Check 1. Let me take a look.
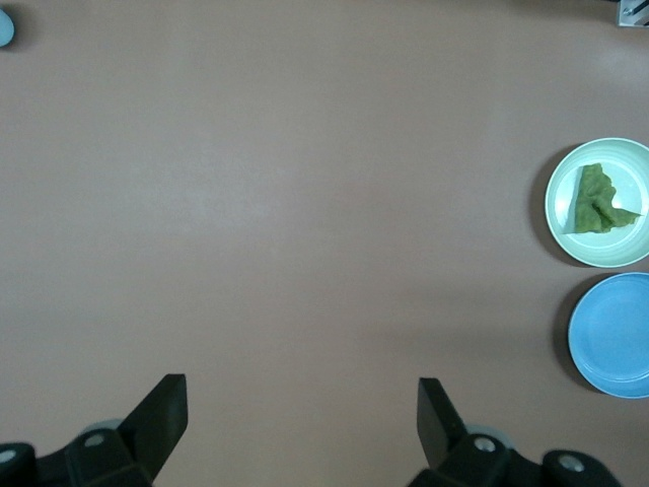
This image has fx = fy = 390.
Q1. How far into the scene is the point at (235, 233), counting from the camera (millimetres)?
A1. around 630 millimeters

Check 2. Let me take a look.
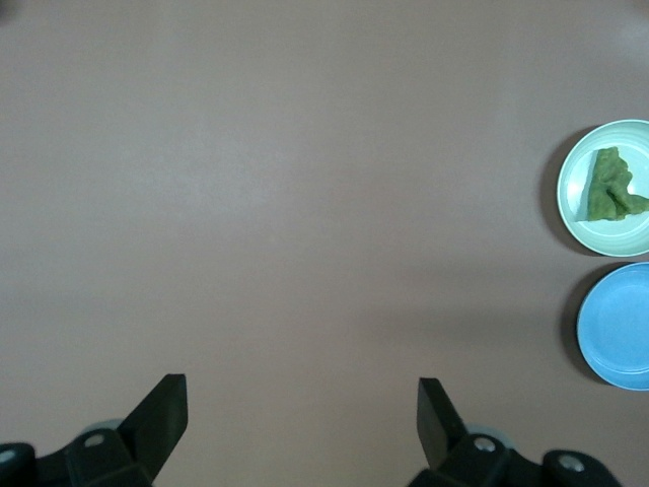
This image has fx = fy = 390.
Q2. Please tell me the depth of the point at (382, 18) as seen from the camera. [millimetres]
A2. around 575 millimeters

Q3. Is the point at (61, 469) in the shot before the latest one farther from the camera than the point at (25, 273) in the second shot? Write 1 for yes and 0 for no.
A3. 0

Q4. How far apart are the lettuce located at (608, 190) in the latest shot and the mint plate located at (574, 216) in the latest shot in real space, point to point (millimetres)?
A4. around 61 millimeters

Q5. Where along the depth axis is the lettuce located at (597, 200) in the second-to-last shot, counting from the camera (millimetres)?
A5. around 609 millimeters

